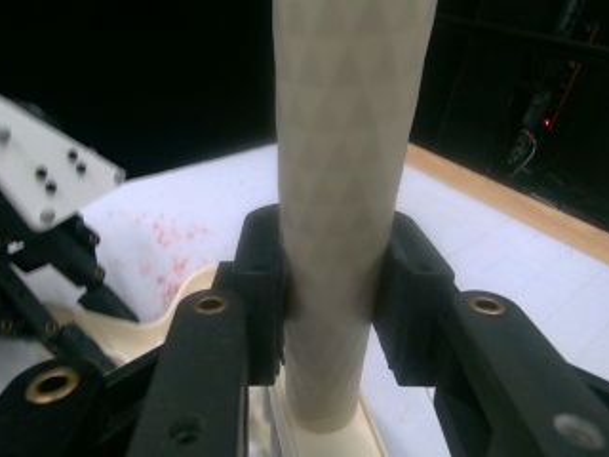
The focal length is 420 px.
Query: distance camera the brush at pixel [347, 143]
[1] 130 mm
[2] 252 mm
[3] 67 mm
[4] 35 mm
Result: 3
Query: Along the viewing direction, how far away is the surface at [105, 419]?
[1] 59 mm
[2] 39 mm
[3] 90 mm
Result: 1
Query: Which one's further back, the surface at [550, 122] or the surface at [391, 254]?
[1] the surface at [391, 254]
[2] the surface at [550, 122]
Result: 2
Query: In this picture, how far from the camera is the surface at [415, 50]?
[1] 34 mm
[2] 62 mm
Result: 2
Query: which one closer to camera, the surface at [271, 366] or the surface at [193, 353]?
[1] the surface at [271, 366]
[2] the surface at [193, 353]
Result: 2
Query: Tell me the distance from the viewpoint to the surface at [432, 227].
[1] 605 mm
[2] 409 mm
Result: 2
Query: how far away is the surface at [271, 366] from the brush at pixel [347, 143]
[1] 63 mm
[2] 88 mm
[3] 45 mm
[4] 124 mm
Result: 3
